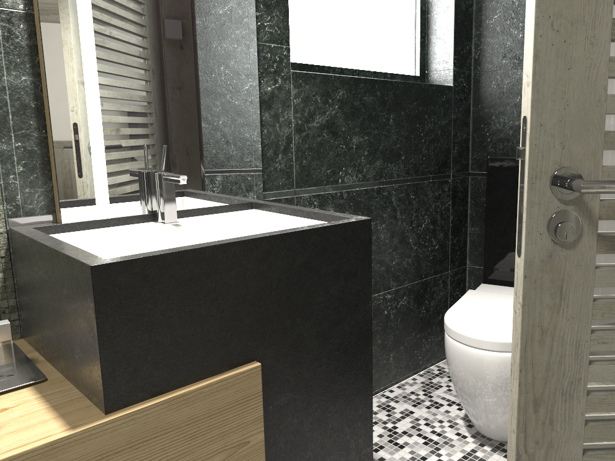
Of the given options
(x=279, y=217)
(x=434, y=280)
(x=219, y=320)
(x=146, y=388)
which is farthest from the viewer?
(x=434, y=280)

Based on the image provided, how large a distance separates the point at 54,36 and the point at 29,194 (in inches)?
17.3

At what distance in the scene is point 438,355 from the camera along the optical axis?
9.86 ft

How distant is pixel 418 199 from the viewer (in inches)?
107

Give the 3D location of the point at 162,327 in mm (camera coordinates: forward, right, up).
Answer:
(1270, -317, -215)

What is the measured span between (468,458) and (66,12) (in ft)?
6.83

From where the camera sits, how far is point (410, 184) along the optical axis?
2.67 m

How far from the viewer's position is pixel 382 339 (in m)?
2.68

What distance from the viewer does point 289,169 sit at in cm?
220

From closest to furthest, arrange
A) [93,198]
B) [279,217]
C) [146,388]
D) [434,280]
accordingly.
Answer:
1. [146,388]
2. [93,198]
3. [279,217]
4. [434,280]

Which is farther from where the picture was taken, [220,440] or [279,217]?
[279,217]

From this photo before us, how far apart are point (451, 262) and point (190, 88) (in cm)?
176

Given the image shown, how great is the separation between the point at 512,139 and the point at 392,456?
1726mm

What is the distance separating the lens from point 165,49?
1.78 m

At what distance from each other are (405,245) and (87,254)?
174 cm

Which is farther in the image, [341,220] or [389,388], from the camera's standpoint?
[389,388]

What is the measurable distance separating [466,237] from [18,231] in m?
2.22

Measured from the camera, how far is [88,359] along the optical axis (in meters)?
1.25

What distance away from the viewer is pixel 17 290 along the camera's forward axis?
1657mm

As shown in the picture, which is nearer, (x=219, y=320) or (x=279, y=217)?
(x=219, y=320)

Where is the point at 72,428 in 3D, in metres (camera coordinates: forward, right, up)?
(1.18, -0.46, -0.40)

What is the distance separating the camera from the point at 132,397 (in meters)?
1.25

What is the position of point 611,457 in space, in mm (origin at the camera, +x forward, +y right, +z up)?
(1036, 619, -467)
